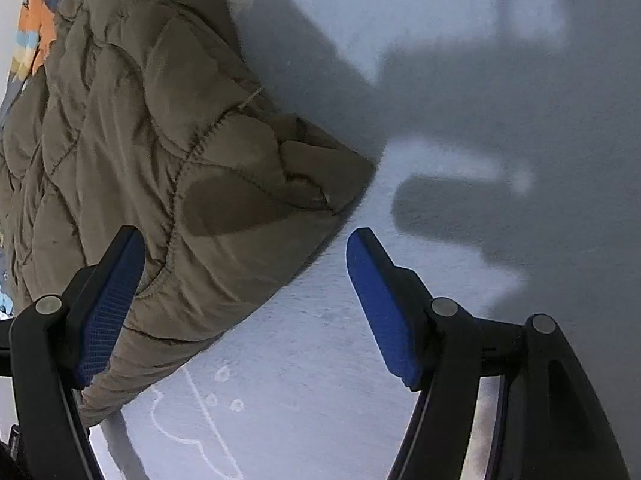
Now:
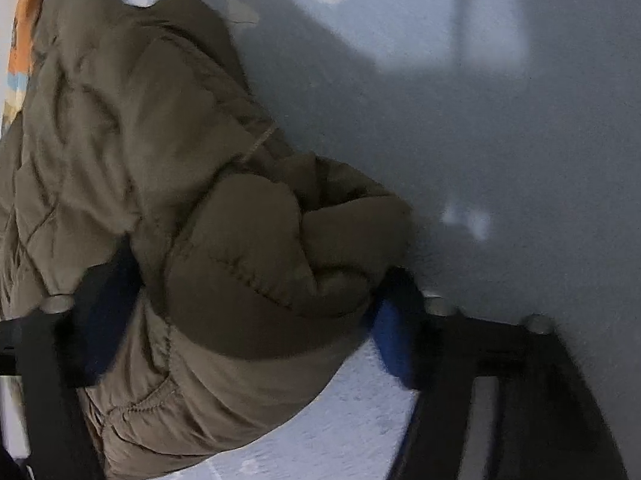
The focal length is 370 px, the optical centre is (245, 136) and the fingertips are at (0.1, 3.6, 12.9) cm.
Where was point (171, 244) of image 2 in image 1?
[186, 157]
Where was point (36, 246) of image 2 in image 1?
[61, 174]
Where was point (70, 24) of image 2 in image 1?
out of view
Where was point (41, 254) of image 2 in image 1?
[66, 180]
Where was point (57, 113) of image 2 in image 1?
[83, 66]
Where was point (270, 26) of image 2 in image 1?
[262, 9]
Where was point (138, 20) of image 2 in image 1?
out of view
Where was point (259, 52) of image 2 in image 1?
[252, 30]
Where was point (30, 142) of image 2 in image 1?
[58, 90]
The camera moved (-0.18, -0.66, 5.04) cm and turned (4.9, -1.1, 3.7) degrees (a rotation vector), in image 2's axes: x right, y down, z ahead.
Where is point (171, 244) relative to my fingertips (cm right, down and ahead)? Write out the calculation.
Same point in image 1: (186, 157)
Lens distortion: too large to triangulate
Estimated depth ≈ 9.1 cm
Right of the camera ≈ -1.9 cm
Down from the camera ≈ 2.8 cm
From the fingertips = (right, down, depth) - fingertips = (-1.9, 2.8, 9.1) - (0.1, 3.6, 12.9) = (-2.0, -0.8, -3.8) cm
Is that point where the fingertips would close? no
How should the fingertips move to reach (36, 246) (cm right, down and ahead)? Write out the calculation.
Same point in image 1: (61, 174)
Lens distortion: too large to triangulate
Estimated depth ≈ 14.7 cm
Right of the camera ≈ -9.7 cm
Down from the camera ≈ 5.1 cm
From the fingertips = (right, down, depth) - fingertips = (-9.7, 5.1, 14.7) - (0.1, 3.6, 12.9) = (-9.8, 1.5, 1.8) cm
Is that point where the fingertips would close? no
